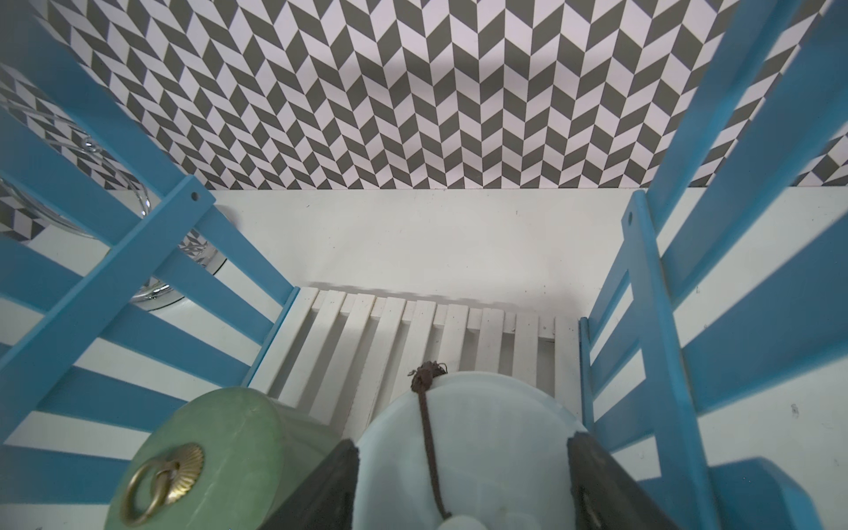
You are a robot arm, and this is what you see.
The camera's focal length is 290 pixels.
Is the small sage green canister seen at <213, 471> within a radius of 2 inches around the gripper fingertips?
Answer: no
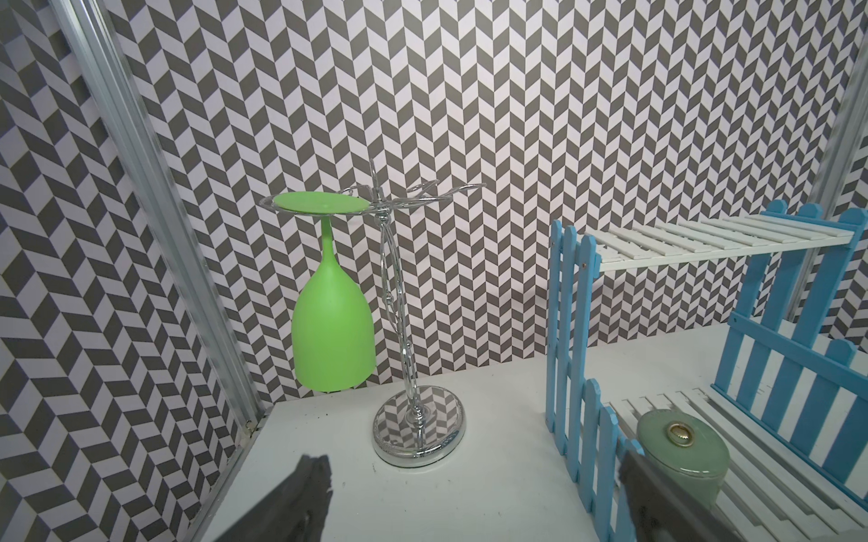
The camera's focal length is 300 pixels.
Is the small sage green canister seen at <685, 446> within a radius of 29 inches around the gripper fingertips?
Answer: yes
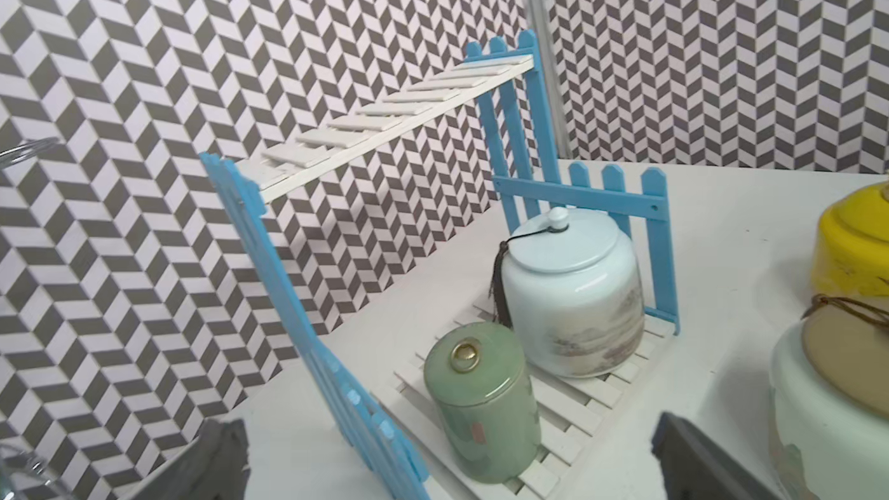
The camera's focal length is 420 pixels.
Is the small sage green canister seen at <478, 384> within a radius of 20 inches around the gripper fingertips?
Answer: yes
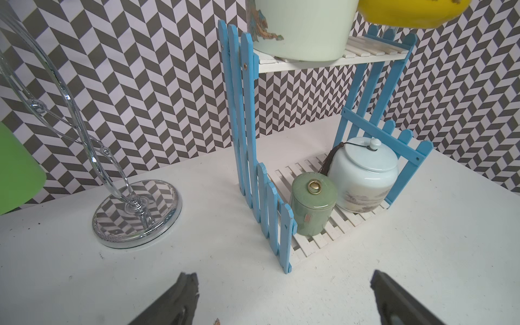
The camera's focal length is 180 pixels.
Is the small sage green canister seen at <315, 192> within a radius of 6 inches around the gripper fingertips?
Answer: no
